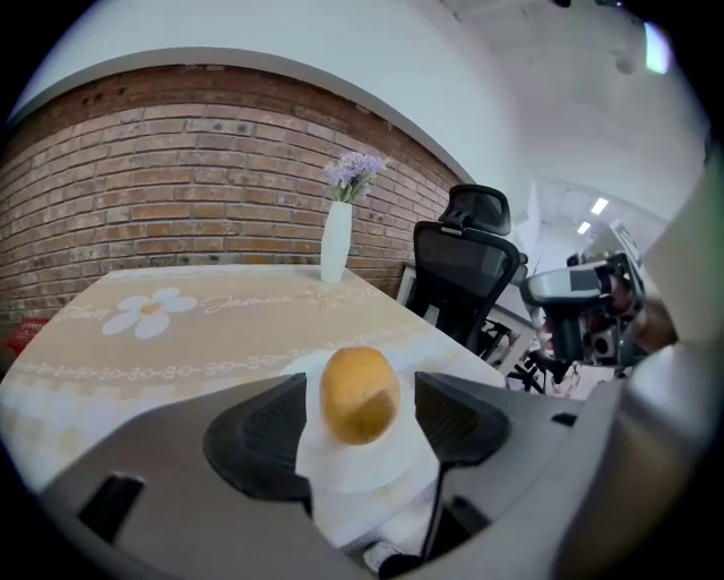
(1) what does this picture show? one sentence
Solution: A wrist-camera view of a gripper around a round yellow-orange object at a table covered with a beige and white cloth, with a brick wall behind.
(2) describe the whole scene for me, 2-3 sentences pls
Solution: A gripper with dark fingers is positioned around a round yellow-orange object above a white plate on a table with a patterned tablecloth. Behind the table there's a brick wall and a white vase of purple flowers. To the right are a black mesh office chair and some equipment in a bright white room.
(3) distance camera the point at pixel (464, 266)
A rough figure will do. Reply in plain English.
Solution: Around 63cm.
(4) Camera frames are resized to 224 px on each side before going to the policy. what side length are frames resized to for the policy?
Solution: 224 px
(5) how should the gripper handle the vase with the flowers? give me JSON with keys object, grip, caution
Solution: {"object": "white vase with purple flowers", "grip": "close gently around the vase body, not the flowers", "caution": "keep it upright and move slowly, it is tall and narrow and could tip"}
